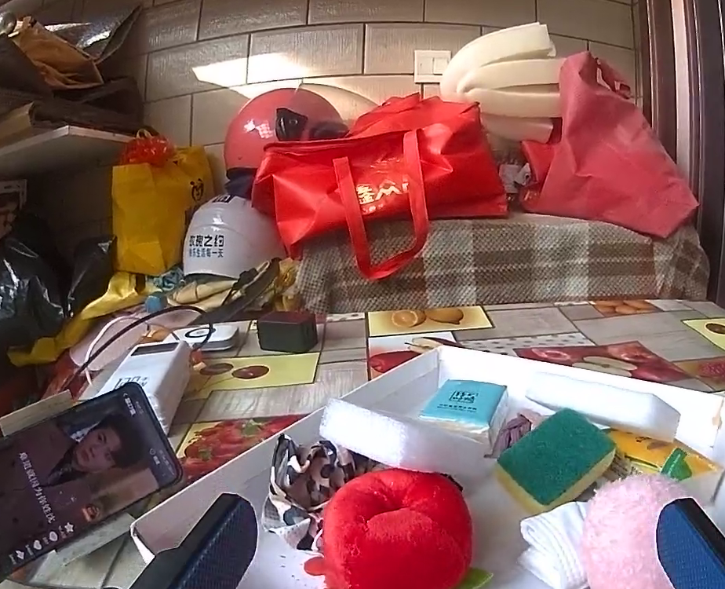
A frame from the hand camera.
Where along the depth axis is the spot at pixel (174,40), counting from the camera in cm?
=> 105.1 centimeters
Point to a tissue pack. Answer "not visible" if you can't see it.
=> (467,407)
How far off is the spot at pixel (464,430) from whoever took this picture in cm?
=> 29.7 centimeters
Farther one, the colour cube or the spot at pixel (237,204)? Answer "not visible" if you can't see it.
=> not visible
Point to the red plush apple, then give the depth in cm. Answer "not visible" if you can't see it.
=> (395,535), 17.3 centimeters
